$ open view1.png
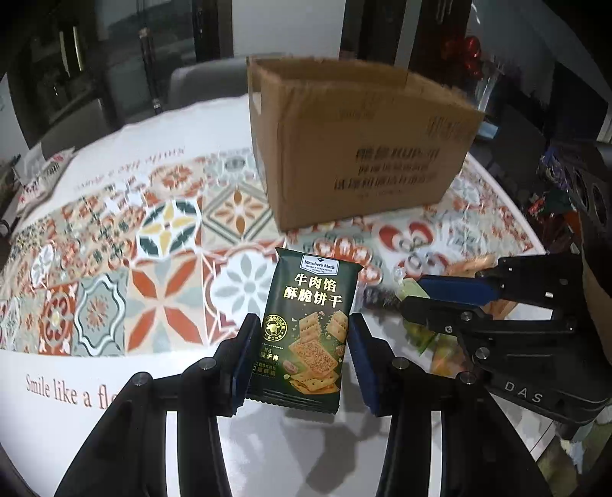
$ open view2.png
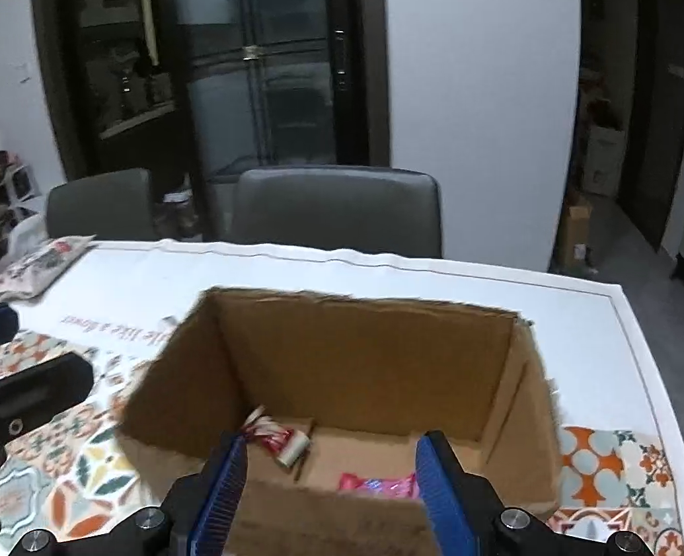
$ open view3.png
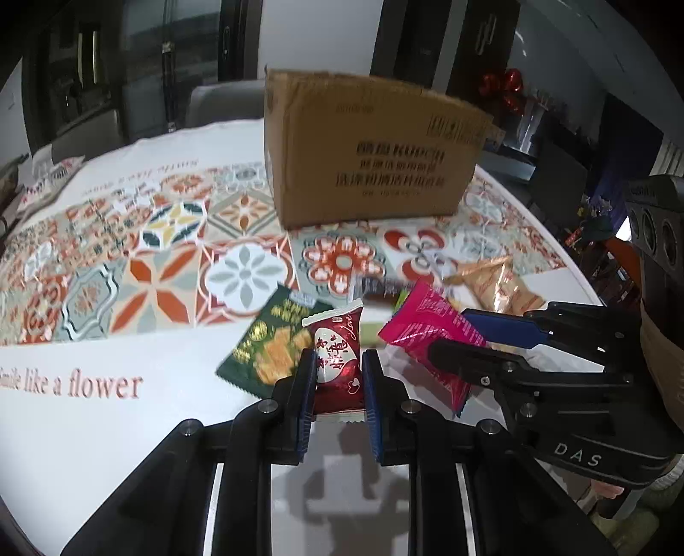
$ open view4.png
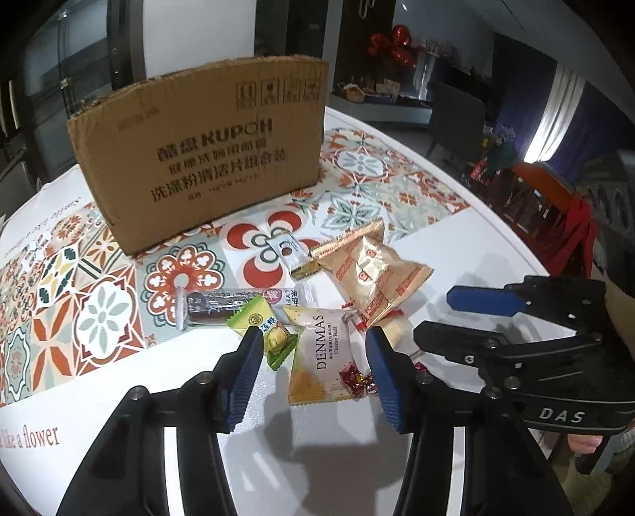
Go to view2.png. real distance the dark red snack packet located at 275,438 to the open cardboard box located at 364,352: 4.3 inches
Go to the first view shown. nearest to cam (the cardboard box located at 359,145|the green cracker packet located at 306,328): The green cracker packet
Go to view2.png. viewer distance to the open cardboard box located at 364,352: 11.7 inches
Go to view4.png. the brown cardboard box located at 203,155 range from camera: 6.8 inches
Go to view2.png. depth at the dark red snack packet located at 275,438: 12.6 inches
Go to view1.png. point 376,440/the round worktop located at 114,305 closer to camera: Point 376,440
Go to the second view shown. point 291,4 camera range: 46.8 inches
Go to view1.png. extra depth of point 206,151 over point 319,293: 8.3 inches
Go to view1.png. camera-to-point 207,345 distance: 7.0 inches
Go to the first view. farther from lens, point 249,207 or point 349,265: Point 249,207
